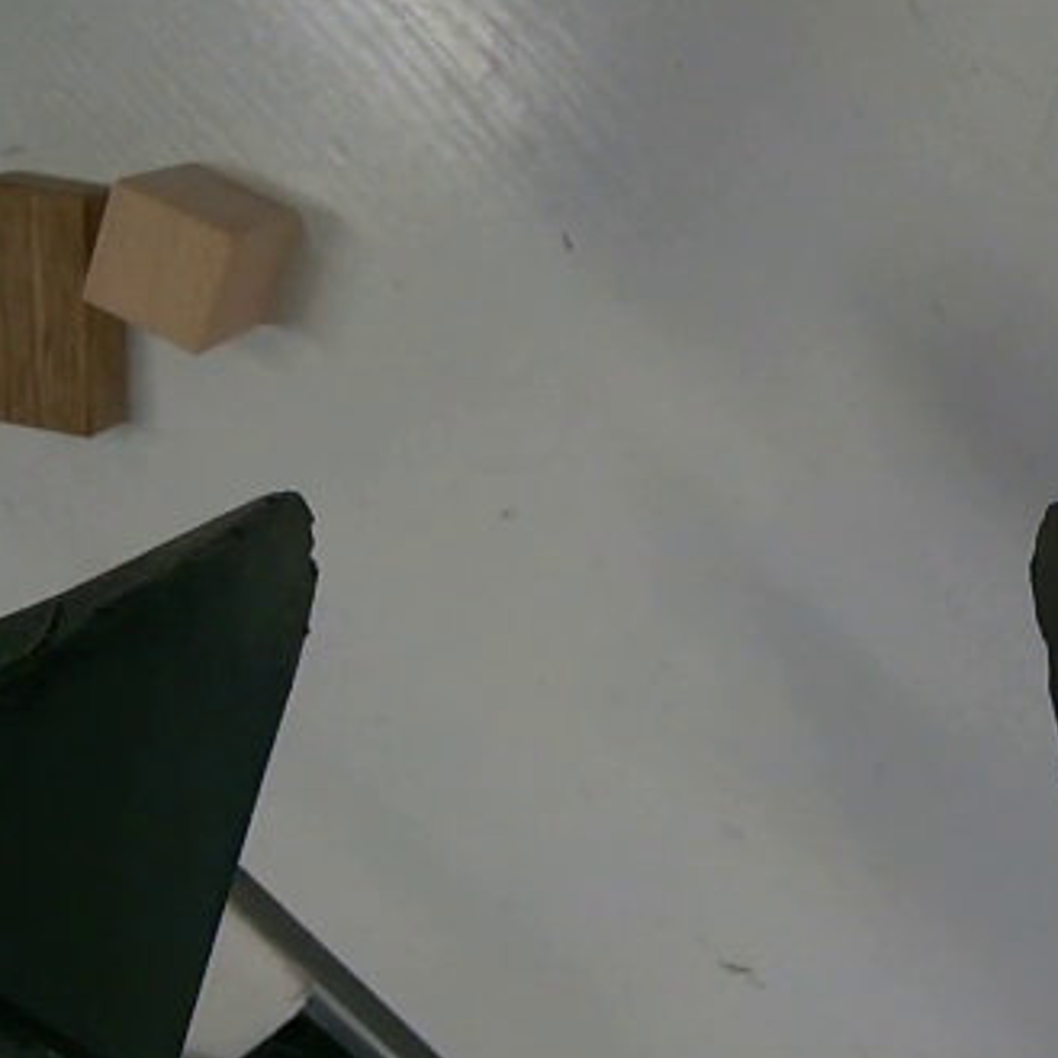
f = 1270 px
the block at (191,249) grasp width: 4.0 centimeters
